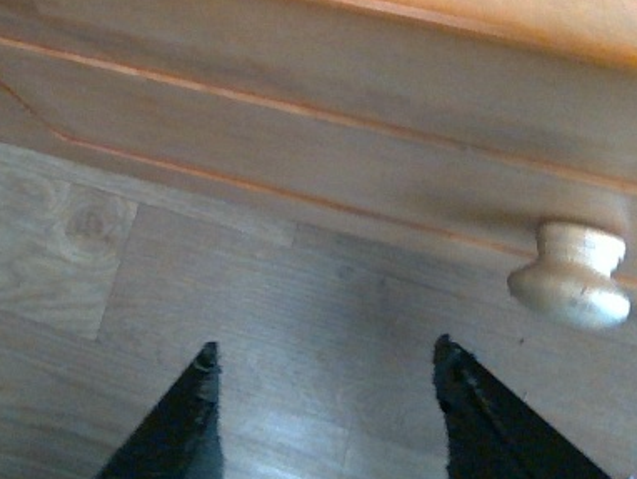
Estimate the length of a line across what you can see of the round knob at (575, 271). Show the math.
Real size: about 2.2 cm
Edges: (561, 322), (588, 226)
Size in the image = sqrt((588 - 561)^2 + (322 - 226)^2) = 100 px
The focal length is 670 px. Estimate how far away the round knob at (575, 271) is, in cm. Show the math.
Depth = focal length * real size / size in the image = 670 * 2.2 / 100 = 14.7 cm
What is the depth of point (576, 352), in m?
0.456
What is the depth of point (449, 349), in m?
0.096
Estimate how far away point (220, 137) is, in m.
0.165
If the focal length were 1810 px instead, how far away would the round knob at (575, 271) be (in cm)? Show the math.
Depth = focal length * real size / size in the image = 1810 * 2.2 / 100 = 39.8 cm
